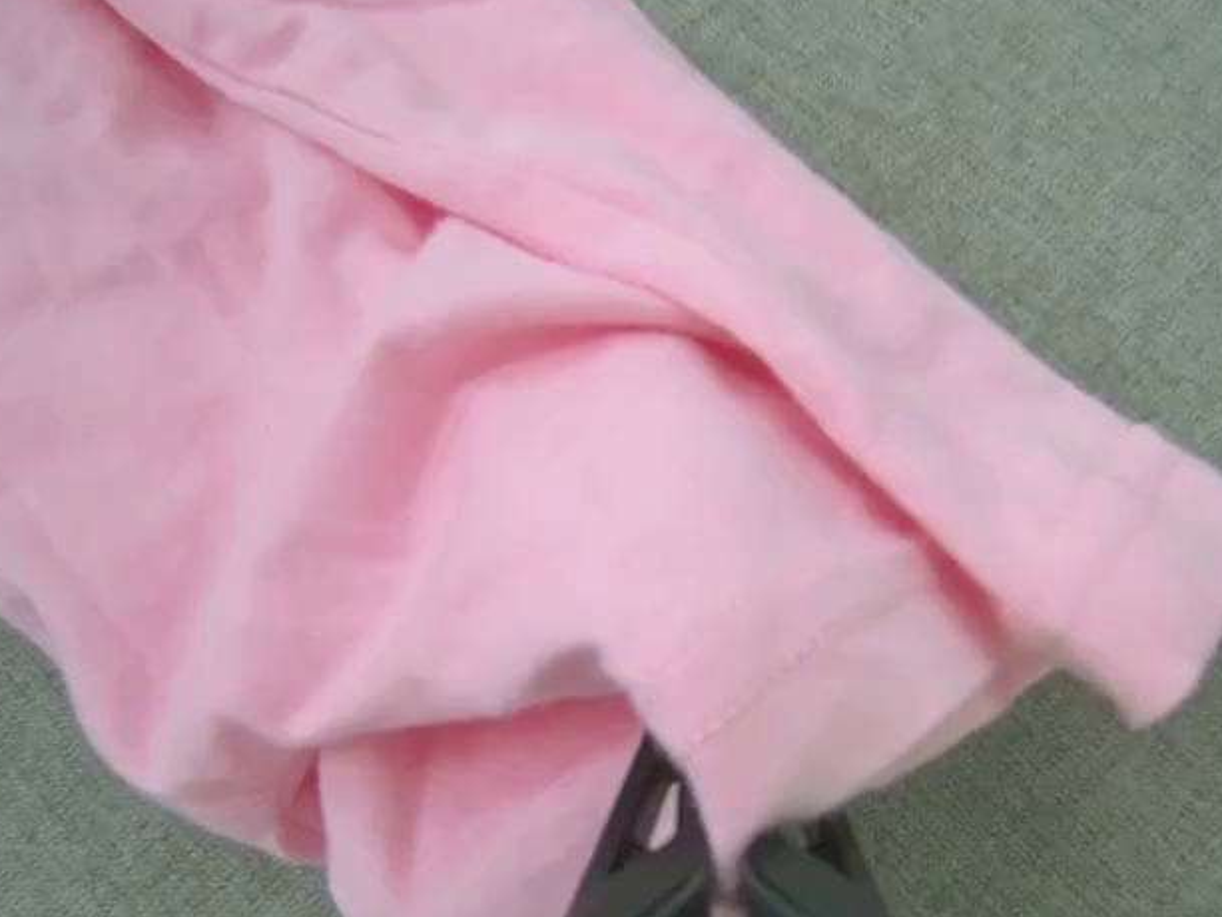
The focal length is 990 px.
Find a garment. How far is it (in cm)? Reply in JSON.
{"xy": [465, 447], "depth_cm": 12.9}
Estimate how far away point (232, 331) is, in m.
0.150
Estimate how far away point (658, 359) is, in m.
0.124
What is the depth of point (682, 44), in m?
0.192
